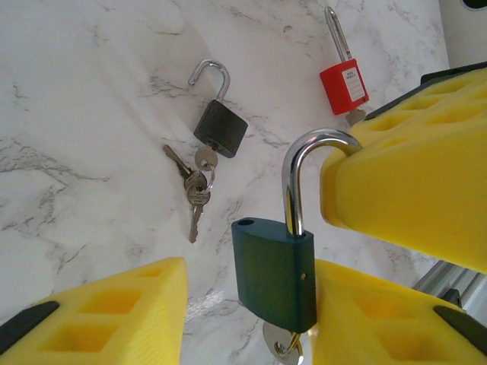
answer left or right: which way must the red padlock at (344,85) move to be horizontally centred in the image? left
Given the black padlock at (220,128), is the red padlock at (344,85) left or right of it in the image? right
